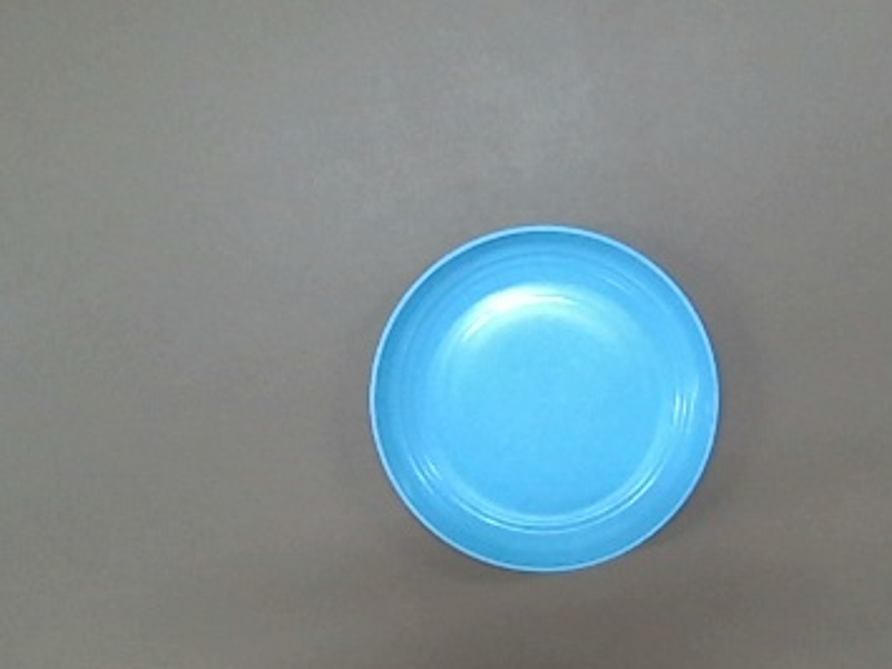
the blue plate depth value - 56.7 centimeters.
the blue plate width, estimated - 19.6 centimeters.
